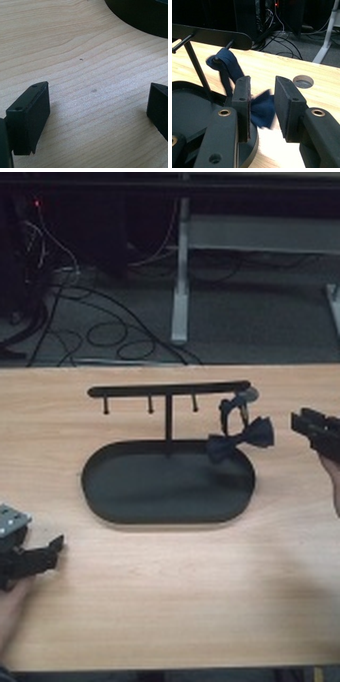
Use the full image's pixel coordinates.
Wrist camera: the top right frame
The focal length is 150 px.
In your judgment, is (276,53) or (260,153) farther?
(276,53)

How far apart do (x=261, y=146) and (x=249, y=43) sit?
18.4 cm

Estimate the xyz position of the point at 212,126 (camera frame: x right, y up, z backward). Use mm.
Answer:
(-18, -17, -61)

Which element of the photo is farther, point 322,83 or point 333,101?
point 322,83

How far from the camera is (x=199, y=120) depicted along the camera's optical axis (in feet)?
1.054

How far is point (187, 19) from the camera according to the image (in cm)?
131.9

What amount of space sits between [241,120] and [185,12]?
150.1 cm

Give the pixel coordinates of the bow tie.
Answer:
[261,106]

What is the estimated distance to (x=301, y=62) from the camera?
1.435ft

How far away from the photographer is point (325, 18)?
5.690ft

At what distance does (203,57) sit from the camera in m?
0.514

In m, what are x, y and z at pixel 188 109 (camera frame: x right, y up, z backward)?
(-0.157, -0.059, -0.347)

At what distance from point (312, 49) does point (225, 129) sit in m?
1.742

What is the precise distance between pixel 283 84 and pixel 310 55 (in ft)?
5.224

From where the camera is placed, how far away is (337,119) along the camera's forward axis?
0.297 meters

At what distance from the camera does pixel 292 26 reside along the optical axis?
1.664 meters

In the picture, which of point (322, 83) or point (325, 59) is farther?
point (325, 59)

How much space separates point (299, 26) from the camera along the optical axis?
1496 mm
